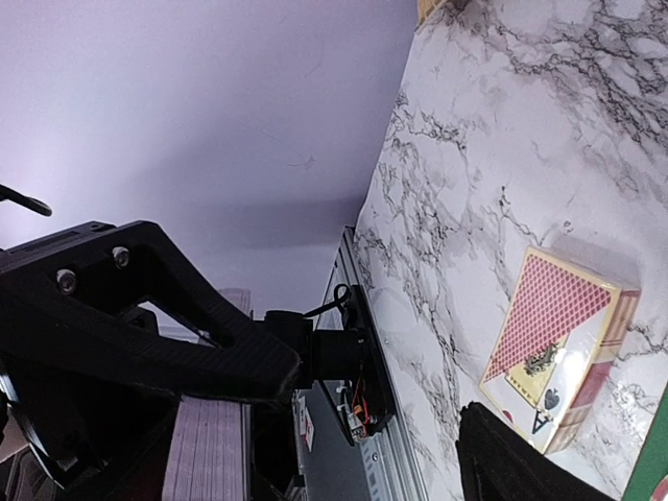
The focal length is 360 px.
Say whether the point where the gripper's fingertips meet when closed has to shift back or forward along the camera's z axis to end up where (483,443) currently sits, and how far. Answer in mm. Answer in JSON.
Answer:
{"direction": "back", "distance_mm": 17}

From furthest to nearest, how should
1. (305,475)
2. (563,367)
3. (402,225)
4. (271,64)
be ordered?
(305,475) > (271,64) > (402,225) > (563,367)

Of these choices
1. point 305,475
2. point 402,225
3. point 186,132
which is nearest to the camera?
point 402,225

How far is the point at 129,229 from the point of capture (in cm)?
10.8

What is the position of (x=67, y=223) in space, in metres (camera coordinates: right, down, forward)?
(-0.462, -0.043, 0.529)

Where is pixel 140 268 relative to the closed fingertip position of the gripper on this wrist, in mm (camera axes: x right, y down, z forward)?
(-60, -45, 11)

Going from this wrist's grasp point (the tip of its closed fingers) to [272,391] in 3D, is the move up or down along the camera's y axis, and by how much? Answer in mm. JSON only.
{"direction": "up", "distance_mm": 22}

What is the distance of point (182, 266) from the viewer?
10.4 cm

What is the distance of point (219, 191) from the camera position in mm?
529

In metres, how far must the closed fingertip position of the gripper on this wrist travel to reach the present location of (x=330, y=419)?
0.51

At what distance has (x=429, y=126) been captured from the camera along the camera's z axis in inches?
13.03

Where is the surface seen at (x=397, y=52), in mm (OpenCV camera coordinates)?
(94, -255, 417)

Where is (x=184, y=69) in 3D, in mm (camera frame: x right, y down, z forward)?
(-182, -230, 401)

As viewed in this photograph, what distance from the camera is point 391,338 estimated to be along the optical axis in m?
0.37

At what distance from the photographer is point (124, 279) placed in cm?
9.9

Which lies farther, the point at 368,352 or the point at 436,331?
the point at 368,352

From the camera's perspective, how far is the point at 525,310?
166 mm

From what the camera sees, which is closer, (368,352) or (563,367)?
(563,367)

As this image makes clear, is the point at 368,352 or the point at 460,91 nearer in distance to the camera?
the point at 460,91

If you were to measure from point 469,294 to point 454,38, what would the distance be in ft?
0.77

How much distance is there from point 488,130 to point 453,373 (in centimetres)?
18.4

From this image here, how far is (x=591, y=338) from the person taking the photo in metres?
0.12

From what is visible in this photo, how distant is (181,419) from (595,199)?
0.634ft

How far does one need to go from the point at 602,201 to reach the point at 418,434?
243mm

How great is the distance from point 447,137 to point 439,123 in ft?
0.07

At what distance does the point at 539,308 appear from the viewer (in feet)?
0.51

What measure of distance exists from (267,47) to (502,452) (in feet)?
1.51
